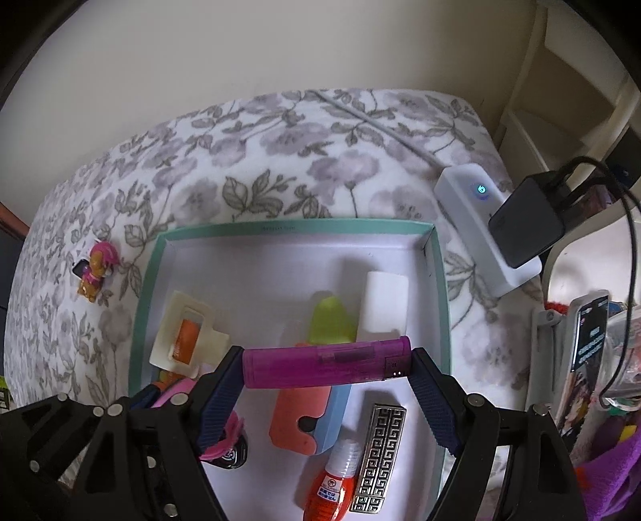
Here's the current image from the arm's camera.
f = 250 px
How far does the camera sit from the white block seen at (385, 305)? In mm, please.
127
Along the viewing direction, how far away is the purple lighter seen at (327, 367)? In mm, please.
104
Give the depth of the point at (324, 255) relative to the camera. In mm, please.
183
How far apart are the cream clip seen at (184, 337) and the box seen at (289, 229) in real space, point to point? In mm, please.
104
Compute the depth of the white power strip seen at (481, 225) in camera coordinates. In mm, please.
156
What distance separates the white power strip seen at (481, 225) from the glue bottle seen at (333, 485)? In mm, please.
204
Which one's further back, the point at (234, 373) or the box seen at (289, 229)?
box seen at (289, 229)
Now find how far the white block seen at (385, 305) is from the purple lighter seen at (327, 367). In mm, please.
46
